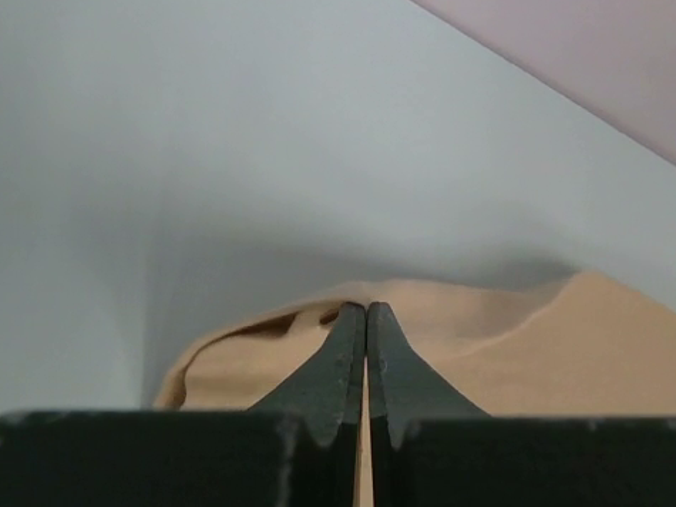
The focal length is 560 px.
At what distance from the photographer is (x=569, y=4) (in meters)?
0.263

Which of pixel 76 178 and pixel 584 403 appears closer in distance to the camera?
pixel 76 178

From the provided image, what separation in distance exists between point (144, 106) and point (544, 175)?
22.0 centimetres

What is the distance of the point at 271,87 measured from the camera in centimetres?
22.8

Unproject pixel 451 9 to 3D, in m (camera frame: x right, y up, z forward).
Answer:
(0.058, 0.125, 0.280)

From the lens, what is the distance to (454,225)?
272 mm

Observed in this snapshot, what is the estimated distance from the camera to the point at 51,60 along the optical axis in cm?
18.7

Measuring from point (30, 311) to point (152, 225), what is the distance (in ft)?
0.151

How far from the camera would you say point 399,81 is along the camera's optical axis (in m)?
0.264

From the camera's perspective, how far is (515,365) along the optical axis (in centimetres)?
27.1

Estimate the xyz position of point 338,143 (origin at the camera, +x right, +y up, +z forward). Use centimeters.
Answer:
(0.0, 4.8, 24.1)

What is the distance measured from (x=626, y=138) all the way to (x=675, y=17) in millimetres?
119

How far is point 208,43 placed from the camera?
0.707 ft

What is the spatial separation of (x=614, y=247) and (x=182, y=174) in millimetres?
272

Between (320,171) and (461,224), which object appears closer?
(320,171)

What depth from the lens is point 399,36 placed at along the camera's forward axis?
0.267m

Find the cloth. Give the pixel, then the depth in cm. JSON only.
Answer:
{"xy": [595, 361], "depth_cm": 30.5}

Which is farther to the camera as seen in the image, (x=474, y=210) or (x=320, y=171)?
(x=474, y=210)
